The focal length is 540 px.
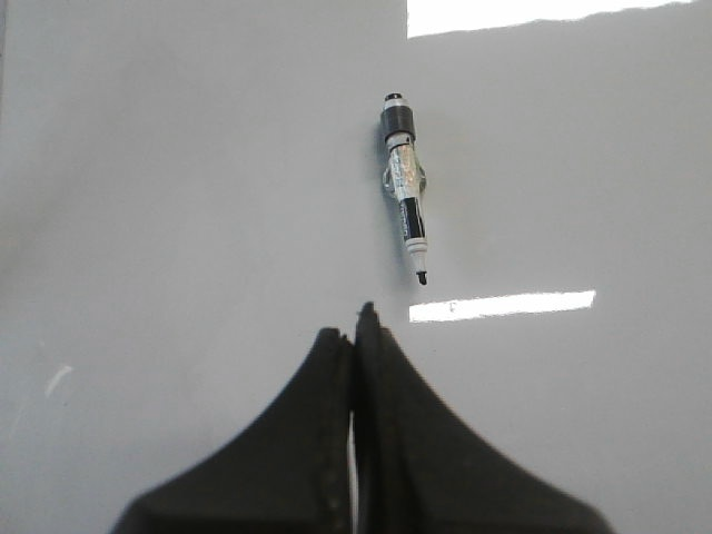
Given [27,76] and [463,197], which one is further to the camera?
[27,76]

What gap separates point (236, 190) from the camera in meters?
0.400

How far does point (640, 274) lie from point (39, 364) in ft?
1.356

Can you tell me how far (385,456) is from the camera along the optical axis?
0.076 meters

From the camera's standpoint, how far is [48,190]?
0.406 metres

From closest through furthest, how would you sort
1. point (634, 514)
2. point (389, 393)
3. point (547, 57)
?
point (389, 393) → point (634, 514) → point (547, 57)

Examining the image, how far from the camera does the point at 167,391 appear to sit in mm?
369

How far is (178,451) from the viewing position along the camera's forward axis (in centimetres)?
36.0

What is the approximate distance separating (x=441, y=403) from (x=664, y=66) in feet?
1.347

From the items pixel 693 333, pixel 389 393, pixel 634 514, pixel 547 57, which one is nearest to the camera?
pixel 389 393

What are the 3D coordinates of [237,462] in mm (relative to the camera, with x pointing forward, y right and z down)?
(68, -15, 27)

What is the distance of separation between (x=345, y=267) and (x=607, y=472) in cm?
21.2

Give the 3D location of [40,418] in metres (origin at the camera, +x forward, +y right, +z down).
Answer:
(0.368, -0.212, 0.118)

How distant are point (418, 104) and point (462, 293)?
14.5 cm

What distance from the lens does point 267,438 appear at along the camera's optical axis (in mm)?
75

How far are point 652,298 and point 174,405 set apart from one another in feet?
1.074

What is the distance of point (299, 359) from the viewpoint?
1.213 feet

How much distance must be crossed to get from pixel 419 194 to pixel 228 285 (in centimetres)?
15.1

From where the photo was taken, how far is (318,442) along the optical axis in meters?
0.075

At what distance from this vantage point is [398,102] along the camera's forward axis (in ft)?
1.255

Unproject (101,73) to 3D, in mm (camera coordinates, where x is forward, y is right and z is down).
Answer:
(427, -198, -131)

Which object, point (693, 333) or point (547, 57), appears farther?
point (547, 57)
